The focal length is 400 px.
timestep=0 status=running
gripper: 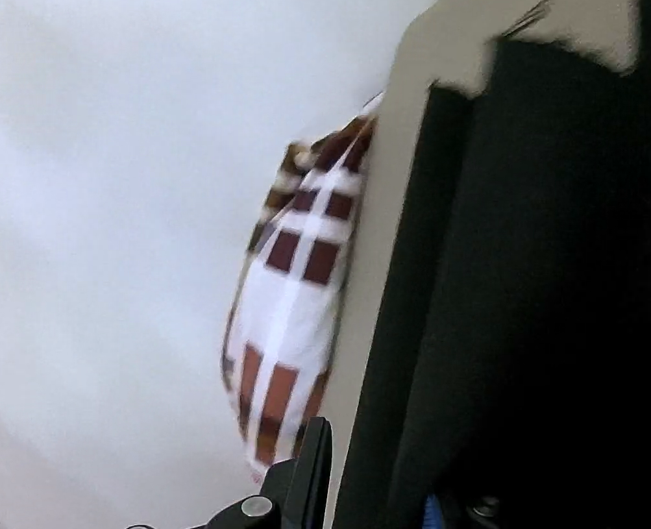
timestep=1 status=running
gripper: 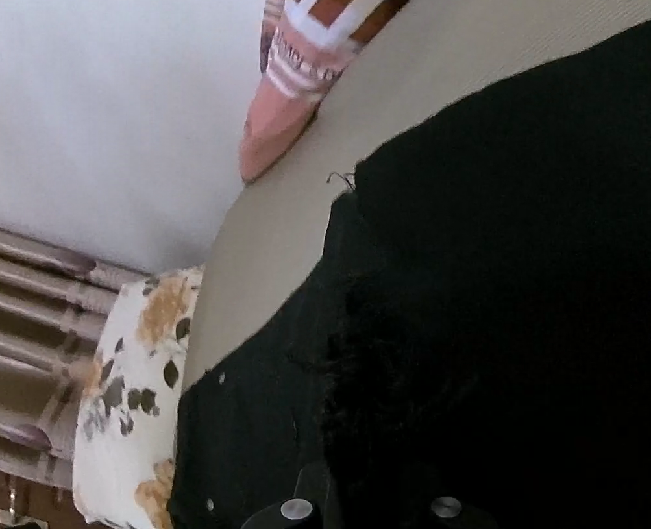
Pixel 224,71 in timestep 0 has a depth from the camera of 504 mm.
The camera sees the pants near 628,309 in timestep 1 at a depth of 81 mm.
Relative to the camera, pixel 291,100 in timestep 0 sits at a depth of 520 mm.
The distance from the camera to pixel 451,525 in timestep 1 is 65 mm.
